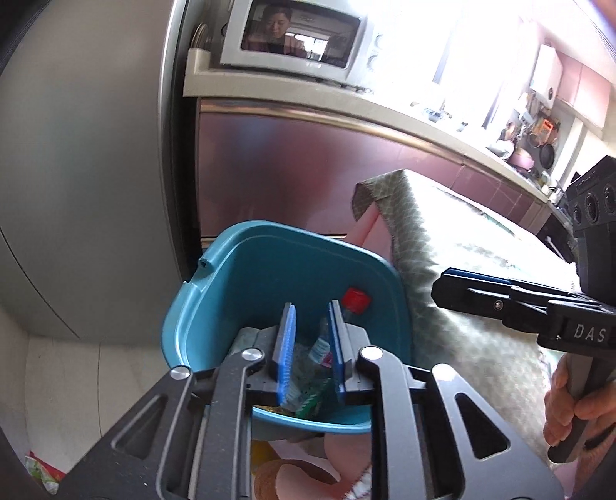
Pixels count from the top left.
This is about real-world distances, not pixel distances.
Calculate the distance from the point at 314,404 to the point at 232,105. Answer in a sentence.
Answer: Between the point at 314,404 and the point at 232,105, the distance is 46.0 centimeters.
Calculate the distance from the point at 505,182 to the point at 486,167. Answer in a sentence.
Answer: Between the point at 505,182 and the point at 486,167, the distance is 23.1 centimeters.
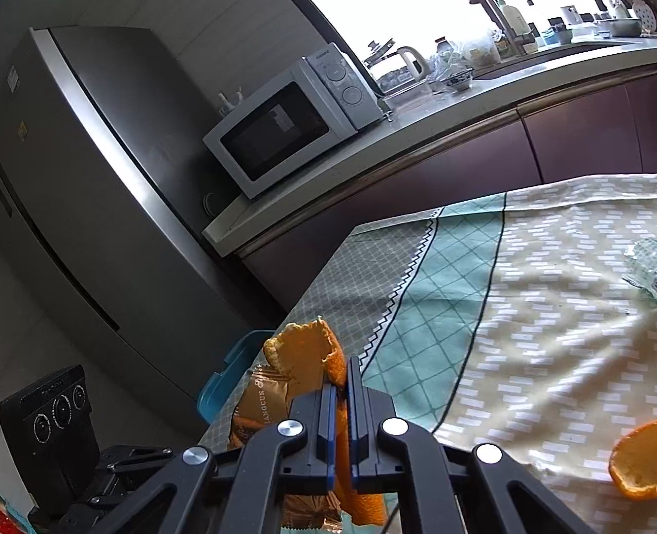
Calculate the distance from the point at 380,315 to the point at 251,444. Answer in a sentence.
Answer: Between the point at 380,315 and the point at 251,444, the distance is 22.8 centimeters.
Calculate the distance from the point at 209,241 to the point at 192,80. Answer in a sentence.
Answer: Between the point at 209,241 and the point at 192,80, the distance is 78.6 centimeters.
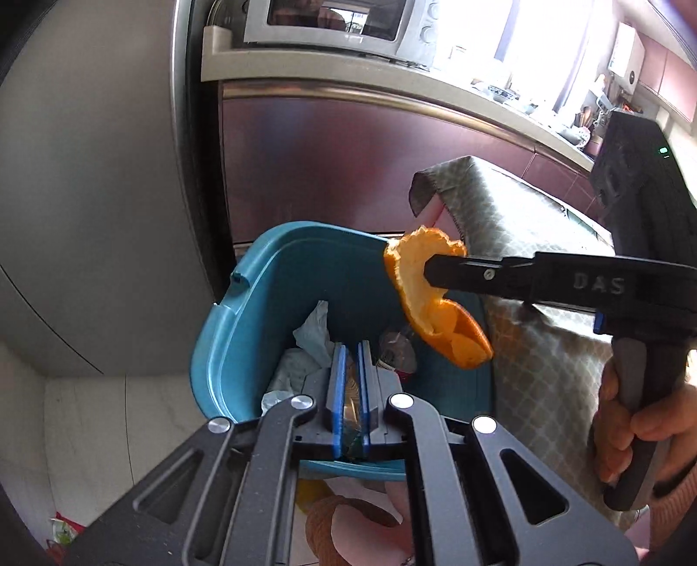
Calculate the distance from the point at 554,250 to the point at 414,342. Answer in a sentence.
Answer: Between the point at 554,250 and the point at 414,342, the distance is 17.4 centimeters.
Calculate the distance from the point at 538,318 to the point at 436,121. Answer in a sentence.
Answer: Between the point at 538,318 and the point at 436,121, the distance is 41.5 centimeters.
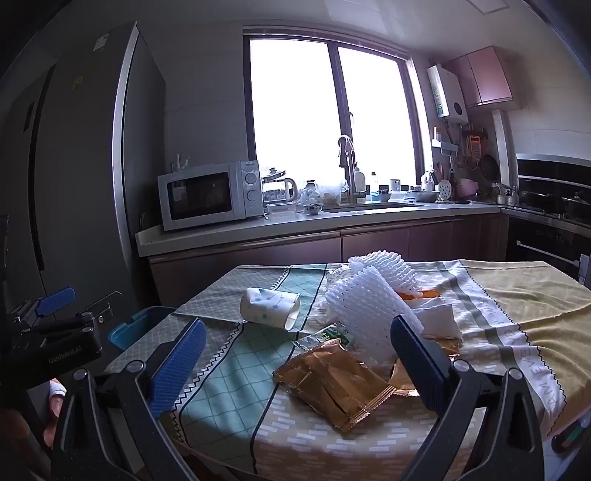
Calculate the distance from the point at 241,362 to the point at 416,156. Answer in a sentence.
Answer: Between the point at 241,362 and the point at 416,156, the distance is 201.5 centimeters.
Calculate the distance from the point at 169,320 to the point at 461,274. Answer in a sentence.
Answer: Between the point at 169,320 and the point at 461,274, the distance is 59.0 centimeters.
